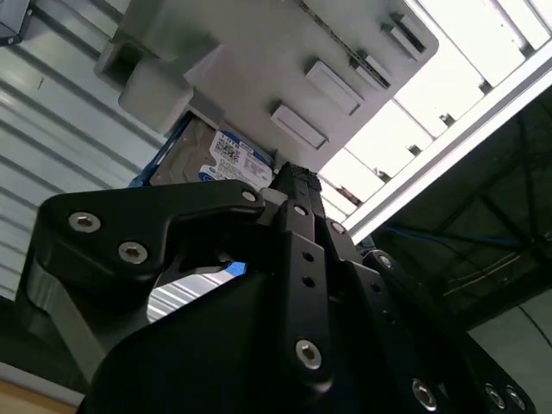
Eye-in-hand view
point (221, 265) depth (from camera)	110 millimetres
depth at point (167, 185)	96 millimetres
distance from point (508, 90) to point (221, 265)	326 millimetres
point (508, 90) camera depth	307 millimetres
closer one (point (428, 241), point (354, 88))	point (354, 88)
depth at point (263, 82)	299 millimetres
point (285, 100) camera range	307 millimetres
